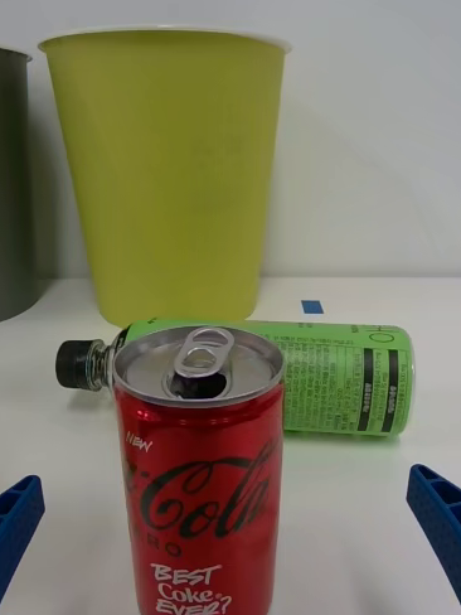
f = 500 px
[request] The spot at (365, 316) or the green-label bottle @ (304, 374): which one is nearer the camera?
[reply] the green-label bottle @ (304, 374)
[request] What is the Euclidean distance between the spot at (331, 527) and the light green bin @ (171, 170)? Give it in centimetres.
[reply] 27.1 cm
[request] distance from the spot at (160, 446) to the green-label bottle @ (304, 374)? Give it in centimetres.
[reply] 14.2 cm
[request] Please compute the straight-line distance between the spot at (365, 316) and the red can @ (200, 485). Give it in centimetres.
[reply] 36.9 cm
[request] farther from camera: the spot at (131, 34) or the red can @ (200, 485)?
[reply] the spot at (131, 34)
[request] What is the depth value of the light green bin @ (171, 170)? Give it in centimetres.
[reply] 37.6 cm
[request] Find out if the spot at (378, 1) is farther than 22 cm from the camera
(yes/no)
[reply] yes
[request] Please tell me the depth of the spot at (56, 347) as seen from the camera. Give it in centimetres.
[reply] 40.8 cm
